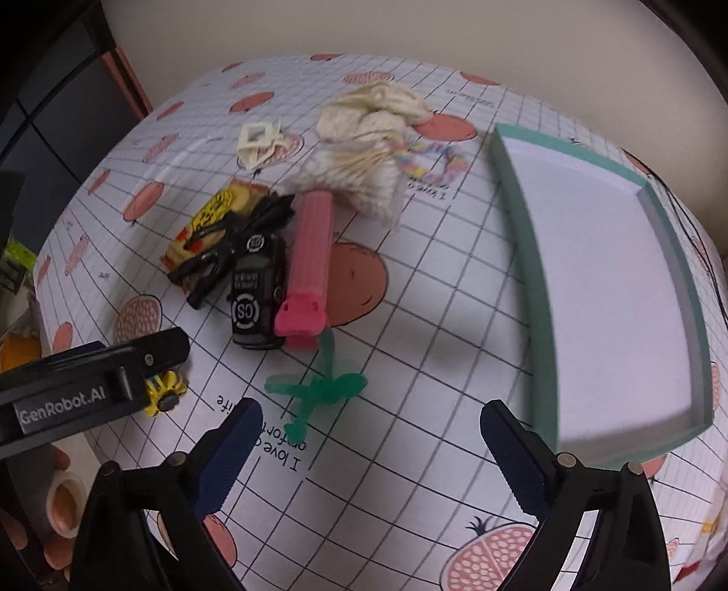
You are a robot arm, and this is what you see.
Could you check which is nearer to the camera, the point at (316, 178) or the point at (436, 441)?
Answer: The point at (436, 441)
Camera distance of the point at (388, 177)? I need it in cm. Roughly is fine.
Answer: Approx. 16 centimetres
If you measured straight from the point at (388, 177) to the point at (436, 441) with a ruler, what would you get? I need it in cm. Roughly is fine.
Answer: Approx. 16 centimetres
In terms of distance from the camera, does the point at (150, 177) exceed the point at (534, 277)? (Y/N)
Answer: Y
Length of the straight line joining the point at (150, 177) and the point at (534, 277)? I need it in cm. Roughly is fine.
Answer: Approx. 39 centimetres
